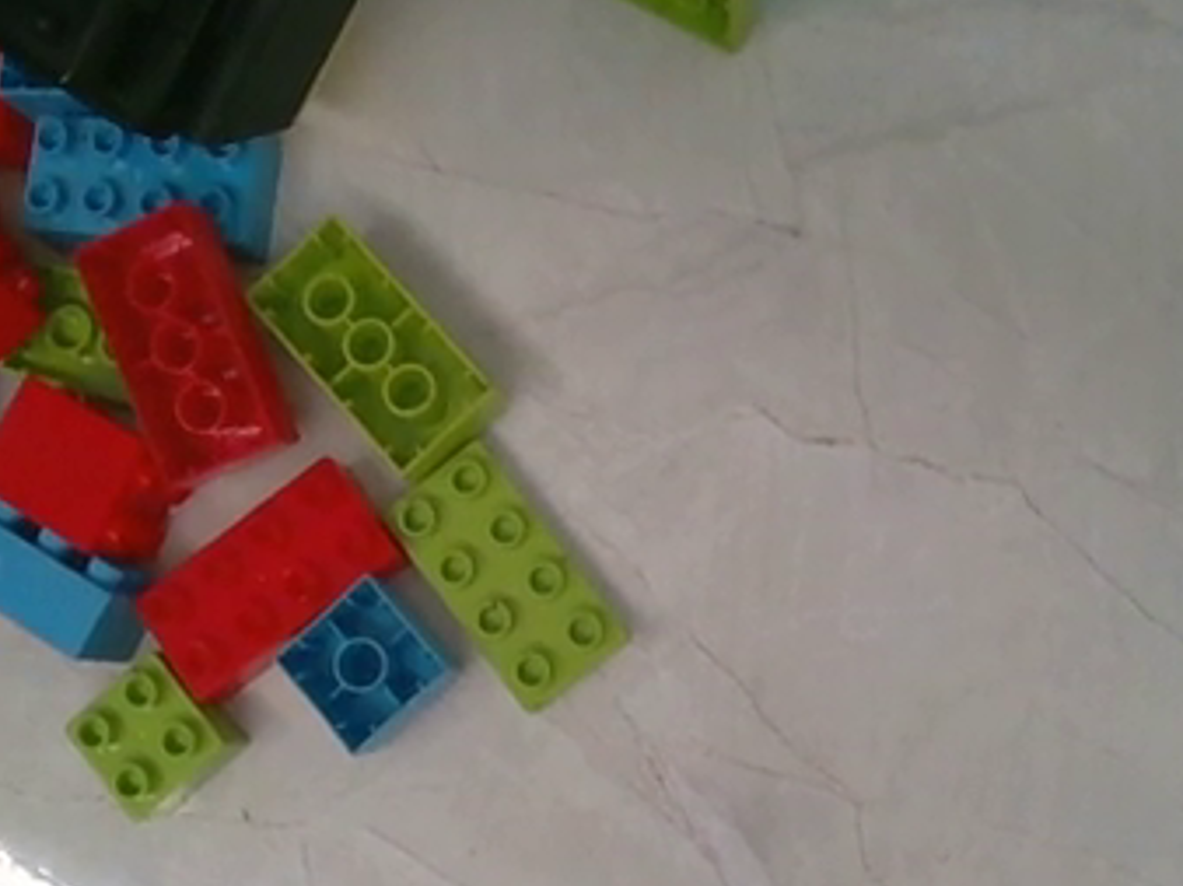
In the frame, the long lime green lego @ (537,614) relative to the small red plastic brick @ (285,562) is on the right.
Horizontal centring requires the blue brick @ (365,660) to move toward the right.
